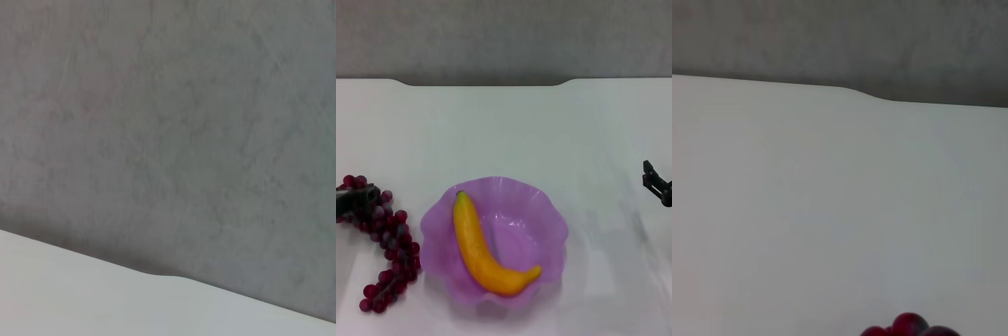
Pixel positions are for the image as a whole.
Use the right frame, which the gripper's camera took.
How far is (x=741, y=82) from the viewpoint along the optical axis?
457mm

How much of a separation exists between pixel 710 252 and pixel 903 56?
0.984 feet

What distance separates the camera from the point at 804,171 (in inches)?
13.87

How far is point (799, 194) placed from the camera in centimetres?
32.9

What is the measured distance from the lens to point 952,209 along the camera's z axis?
33.7 cm

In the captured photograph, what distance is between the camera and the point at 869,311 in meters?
0.26

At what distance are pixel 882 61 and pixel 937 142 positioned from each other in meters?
0.12

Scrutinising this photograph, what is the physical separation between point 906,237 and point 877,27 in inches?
9.42

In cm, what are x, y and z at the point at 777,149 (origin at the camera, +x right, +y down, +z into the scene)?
(-5.5, -1.6, 37.1)

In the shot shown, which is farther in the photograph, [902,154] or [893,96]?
[893,96]

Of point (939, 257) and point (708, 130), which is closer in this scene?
point (939, 257)

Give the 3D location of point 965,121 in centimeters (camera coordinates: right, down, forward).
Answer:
(12.8, -4.7, 44.2)

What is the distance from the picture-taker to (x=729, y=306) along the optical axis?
0.815 ft

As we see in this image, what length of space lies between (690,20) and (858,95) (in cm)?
18.5

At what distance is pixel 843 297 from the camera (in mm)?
262

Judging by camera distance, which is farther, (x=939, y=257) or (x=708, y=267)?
(x=939, y=257)

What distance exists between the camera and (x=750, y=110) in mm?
417

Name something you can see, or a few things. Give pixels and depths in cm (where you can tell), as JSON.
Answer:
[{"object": "grape", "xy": [910, 326]}, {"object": "wall", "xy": [835, 35], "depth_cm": 44.8}]
